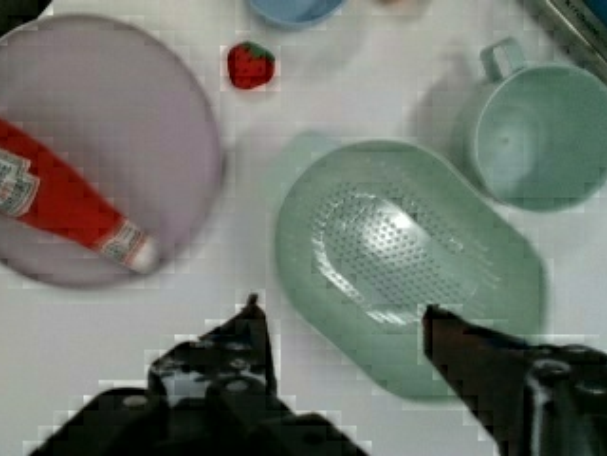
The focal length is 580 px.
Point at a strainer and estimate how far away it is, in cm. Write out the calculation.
Position in the image: (393, 242)
Endpoints: (333, 339), (476, 196)
Size in pixels = sqrt((476 - 333)**2 + (339 - 196)**2) = 202 px
True size ~ 18.1 cm
Depth = focal length * true size / size in pixels = 580 * 18.1 / 202 = 52.0 cm
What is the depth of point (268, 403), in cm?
10.4
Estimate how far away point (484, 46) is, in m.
0.59
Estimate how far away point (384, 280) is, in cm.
54.6
